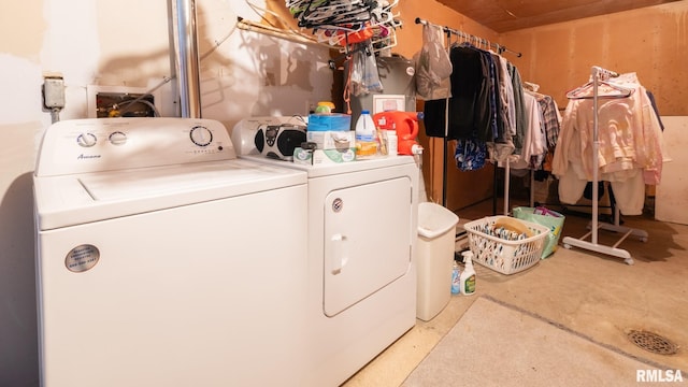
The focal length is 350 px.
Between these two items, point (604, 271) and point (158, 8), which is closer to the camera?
point (158, 8)

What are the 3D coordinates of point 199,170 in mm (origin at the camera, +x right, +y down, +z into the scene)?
(-501, -80, 1201)

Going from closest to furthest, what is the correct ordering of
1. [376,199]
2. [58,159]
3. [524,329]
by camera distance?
[58,159] → [376,199] → [524,329]

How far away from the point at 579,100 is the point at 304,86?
2.18 metres

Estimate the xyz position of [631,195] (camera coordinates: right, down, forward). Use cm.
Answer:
(219, 1, 264)

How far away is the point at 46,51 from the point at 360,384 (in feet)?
5.73

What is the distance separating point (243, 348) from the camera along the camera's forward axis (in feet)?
3.25

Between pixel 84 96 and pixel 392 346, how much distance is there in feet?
5.55

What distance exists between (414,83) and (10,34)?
6.83 feet

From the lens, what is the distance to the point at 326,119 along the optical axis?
4.25 feet

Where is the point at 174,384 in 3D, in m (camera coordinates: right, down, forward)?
(-0.42, 0.48, 0.87)

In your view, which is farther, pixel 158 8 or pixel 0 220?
pixel 158 8

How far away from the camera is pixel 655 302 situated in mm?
1984

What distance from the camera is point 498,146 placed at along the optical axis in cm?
264

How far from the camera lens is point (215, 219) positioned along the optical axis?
0.90 m

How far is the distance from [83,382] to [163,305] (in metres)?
0.20

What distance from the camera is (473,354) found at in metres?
1.56

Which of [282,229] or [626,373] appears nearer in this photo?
[282,229]

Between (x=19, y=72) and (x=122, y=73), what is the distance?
328 mm

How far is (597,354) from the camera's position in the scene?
60.5 inches

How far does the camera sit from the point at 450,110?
100 inches

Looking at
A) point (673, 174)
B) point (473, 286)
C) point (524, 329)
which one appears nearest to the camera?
point (524, 329)

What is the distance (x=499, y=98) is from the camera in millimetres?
2490
